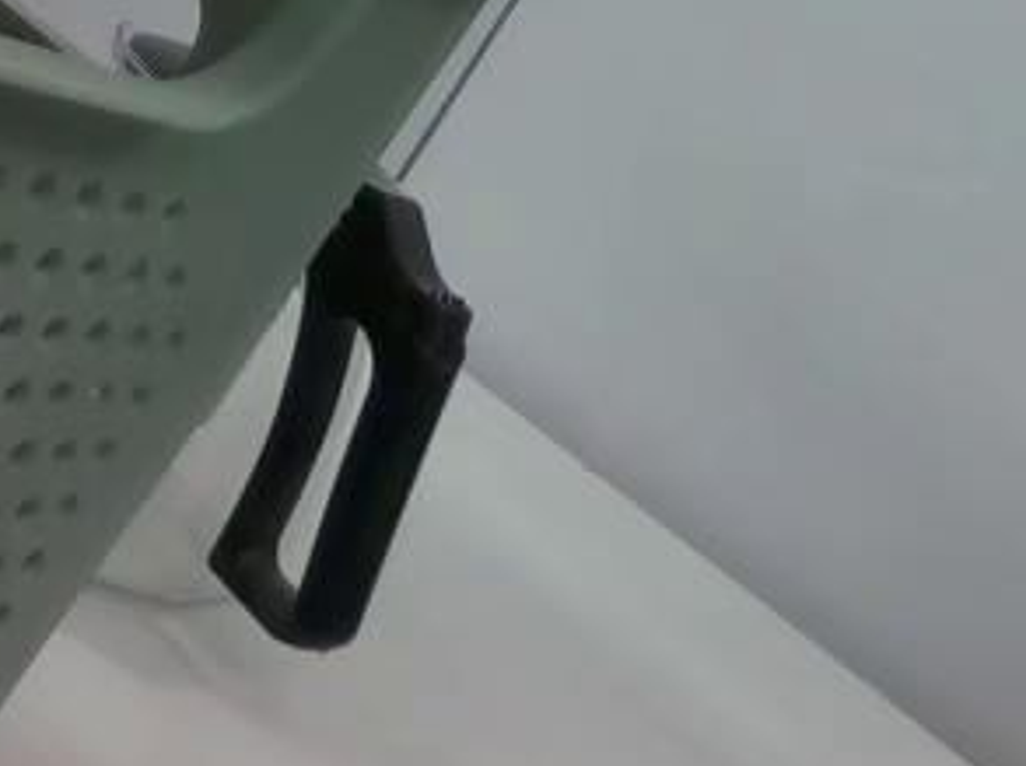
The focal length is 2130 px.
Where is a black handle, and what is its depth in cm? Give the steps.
Location: (376, 281)
Endpoints: (276, 633), (421, 213)
Size in pixels = sqrt((421 - 276)^2 + (633 - 213)^2) = 444 px
True size: about 10.6 cm
Depth = focal length * true size / size in pixels = 2130 * 10.6 / 444 = 50.9 cm
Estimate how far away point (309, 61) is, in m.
0.278
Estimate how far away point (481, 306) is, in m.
0.954
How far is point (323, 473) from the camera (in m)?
0.598
